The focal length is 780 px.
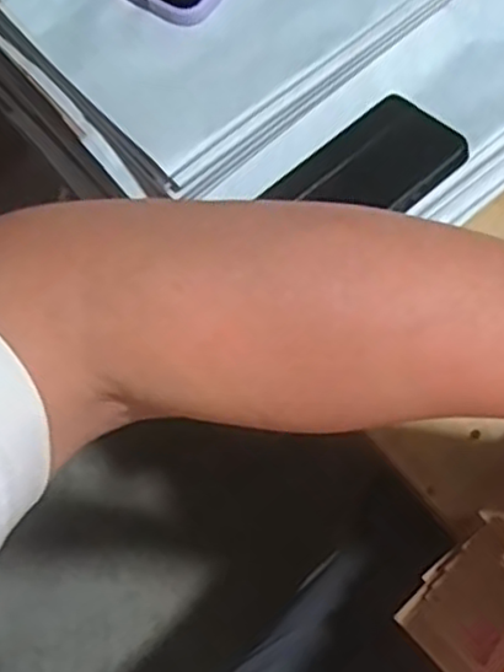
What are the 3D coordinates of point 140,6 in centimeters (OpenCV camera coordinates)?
(-6.5, -20.5, 51.2)

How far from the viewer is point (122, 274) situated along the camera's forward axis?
9.01 inches

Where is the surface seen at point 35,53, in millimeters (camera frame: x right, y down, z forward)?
(-132, -178, 532)

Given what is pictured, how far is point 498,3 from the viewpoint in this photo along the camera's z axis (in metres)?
0.52

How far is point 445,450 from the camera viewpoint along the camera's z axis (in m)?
0.47

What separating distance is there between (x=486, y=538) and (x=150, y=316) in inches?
10.30

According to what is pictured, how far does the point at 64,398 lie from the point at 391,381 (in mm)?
94

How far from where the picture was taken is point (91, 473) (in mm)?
1262

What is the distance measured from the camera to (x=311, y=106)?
0.51 metres

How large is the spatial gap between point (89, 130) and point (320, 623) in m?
0.36

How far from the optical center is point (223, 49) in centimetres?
49.1

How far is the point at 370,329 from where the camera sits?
22.3 centimetres

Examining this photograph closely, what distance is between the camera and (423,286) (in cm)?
22.6

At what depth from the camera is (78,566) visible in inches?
47.29

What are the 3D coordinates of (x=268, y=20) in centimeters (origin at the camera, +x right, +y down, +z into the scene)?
(1.3, -19.5, 49.2)

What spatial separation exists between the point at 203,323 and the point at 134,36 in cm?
33.9
